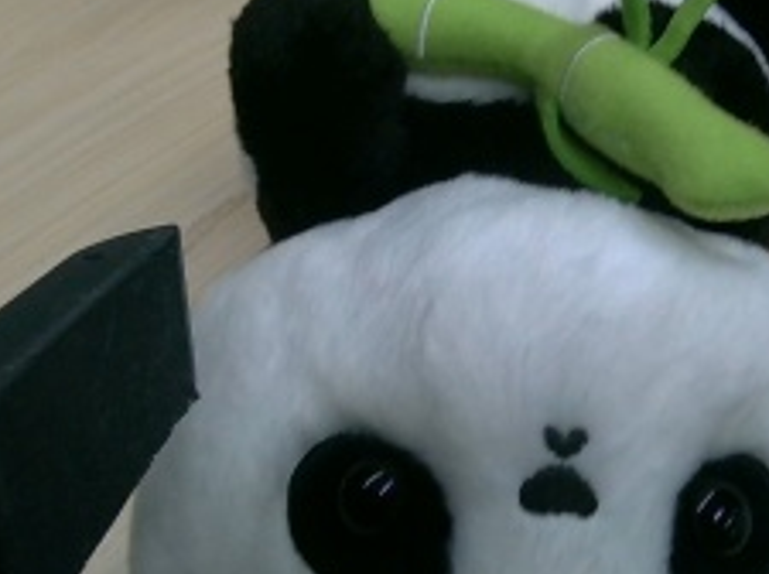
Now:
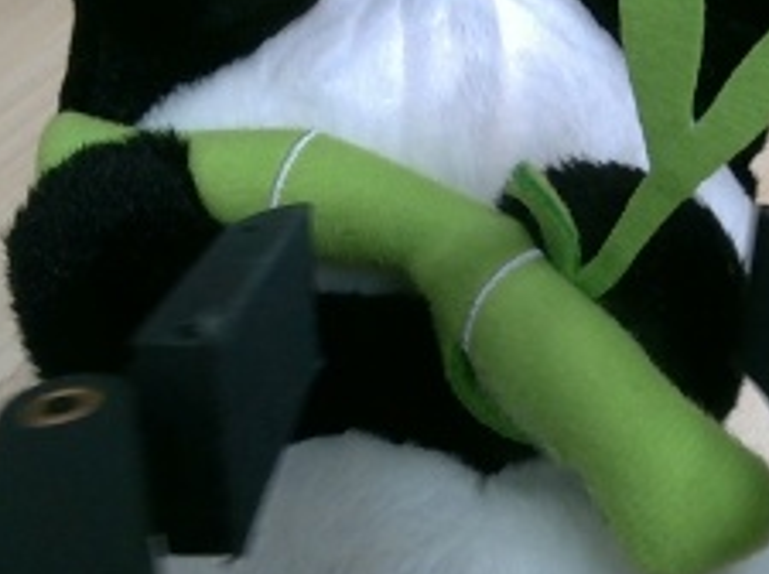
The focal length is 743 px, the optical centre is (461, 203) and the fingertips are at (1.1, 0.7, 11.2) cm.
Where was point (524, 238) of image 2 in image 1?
[609, 30]
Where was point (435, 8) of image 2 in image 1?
out of view
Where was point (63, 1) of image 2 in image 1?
out of view
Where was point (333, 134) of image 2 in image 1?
out of view
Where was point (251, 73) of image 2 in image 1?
out of view
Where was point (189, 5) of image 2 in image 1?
out of view
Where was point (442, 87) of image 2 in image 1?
out of view
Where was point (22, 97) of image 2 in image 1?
[189, 58]
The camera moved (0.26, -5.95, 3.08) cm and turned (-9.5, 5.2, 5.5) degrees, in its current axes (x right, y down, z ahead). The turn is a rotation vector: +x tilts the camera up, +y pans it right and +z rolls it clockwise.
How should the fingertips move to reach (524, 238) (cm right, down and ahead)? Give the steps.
Match in image 1: (609, 30)
Lens distortion: small
Corrected for the turn = (609, 30) rotated by (9.5, -5.2, -5.5) degrees = (522, -114)
Shift in y = -114 − 238 = -352 px
Pixels from centre = -114 − 203 = -317 px
Depth = (focal length × move down − pixels from centre × move ahead) / shift = (743 × (-5.95) − (-317) × 3.08) / (-352) = (-4420.85 − (-976.36)) / (-352) = -3444.49 / (-352) = 9.8 cm
Right of the camera = (x − centre x) × depth / focal length = (524 − 461) × 9.8 / 743 = 0.8 cm
Down from the camera = (y − centre y) × depth / focal length = (238 − 203) × 9.8 / 743 = 0.5 cm
From the fingertips = (right, down, depth) − fingertips = (0.8, 0.5, 9.8) − (1.1, 0.7, 11.2) = (-0.3, -0.2, -1.4) cm
If I closed now, would that point be between the fingertips? yes
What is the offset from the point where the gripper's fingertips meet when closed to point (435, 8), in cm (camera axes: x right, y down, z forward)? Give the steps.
Match in image 1: out of view, so can't triangulate
Depth by eye ≈ 12.4 cm
Right of the camera = (x − centre x) × depth / focal length = (435 − 461) × 12.4 / 743 = -0.4 cm
Down from the camera = (y − centre y) × depth / focal length = (8 − 203) × 12.4 / 743 = -3.3 cm
From the fingertips = (right, down, depth) − fingertips = (-0.4, -3.3, 12.4) − (1.1, 0.7, 11.2) = (-1.5, -4.0, 1.2) cm
If I closed now, would that point be between the fingertips? no
